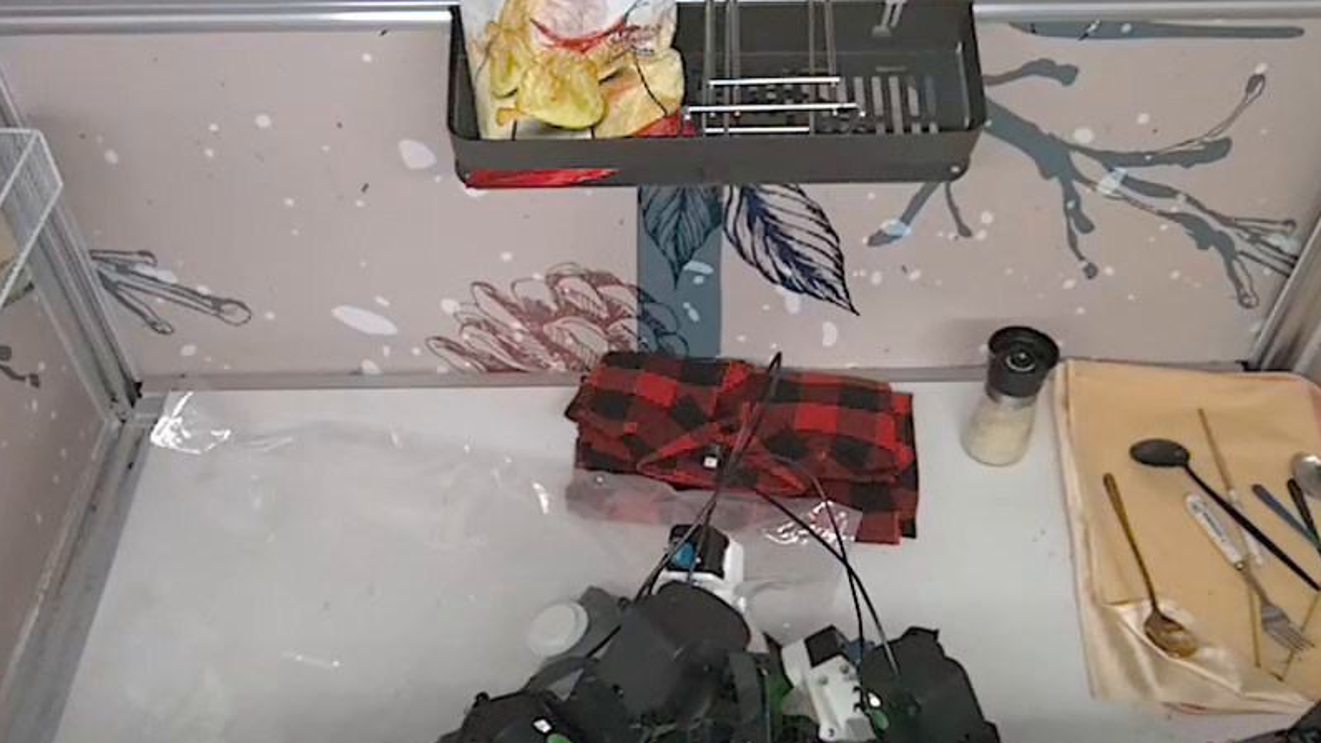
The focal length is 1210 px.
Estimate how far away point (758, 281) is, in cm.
121.8
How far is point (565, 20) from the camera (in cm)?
85.0
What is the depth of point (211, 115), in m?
1.078
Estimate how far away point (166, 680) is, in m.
1.024
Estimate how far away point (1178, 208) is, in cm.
116.9
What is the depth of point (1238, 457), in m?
1.159
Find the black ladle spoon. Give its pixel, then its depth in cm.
(1158, 454), 115.6 cm
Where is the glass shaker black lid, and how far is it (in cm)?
(1006, 421), 113.9 cm
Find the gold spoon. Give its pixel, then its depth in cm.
(1167, 634), 101.8 cm
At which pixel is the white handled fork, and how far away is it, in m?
(1215, 527), 1.092 m
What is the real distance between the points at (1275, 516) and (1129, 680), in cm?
24.9
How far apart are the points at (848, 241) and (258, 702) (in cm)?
69.6
